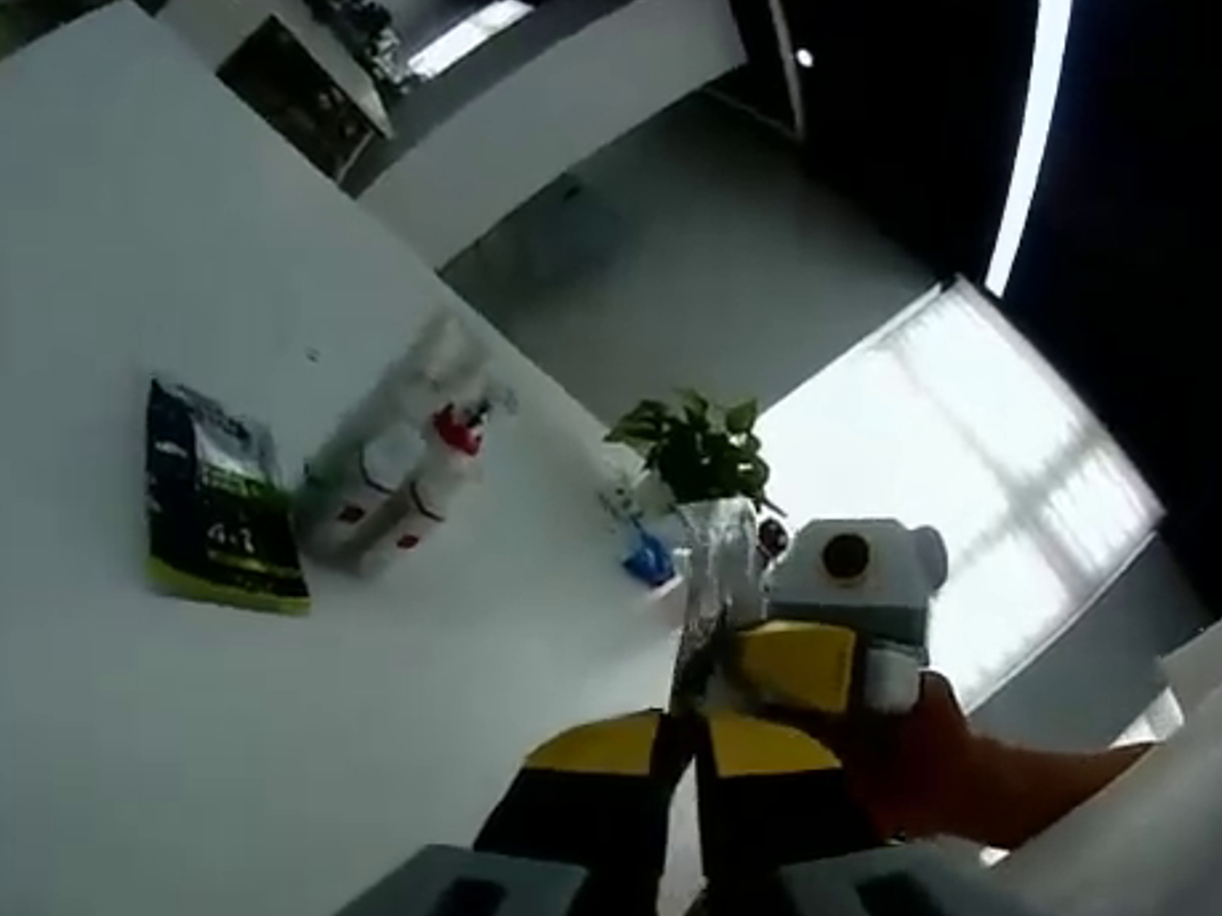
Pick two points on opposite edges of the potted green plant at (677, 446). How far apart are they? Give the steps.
Physical span ≈ 29.6 cm
Opposite edges: (626, 445), (759, 449)
Apparent span = √((759 - 626)² + (449 - 445)²) = 133 px
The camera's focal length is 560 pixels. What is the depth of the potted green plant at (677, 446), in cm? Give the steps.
Depth = focal length × physical span / apparent span = 560 × 29.6 / 133 = 124.6 cm
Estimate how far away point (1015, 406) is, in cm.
237.0
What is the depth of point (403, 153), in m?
2.124
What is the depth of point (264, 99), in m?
1.949
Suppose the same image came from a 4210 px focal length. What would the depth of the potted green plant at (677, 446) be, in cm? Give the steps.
Depth = focal length × physical span / apparent span = 4210 × 29.6 / 133 = 937.0 cm
